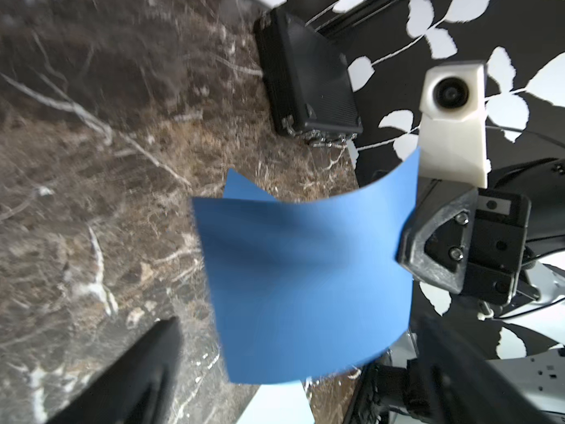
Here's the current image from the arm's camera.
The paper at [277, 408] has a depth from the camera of 0.354 meters.
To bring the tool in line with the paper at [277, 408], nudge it left.
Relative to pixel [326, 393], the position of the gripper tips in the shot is higher.
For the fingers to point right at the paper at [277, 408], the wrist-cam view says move down.
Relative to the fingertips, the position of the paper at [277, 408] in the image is lower.
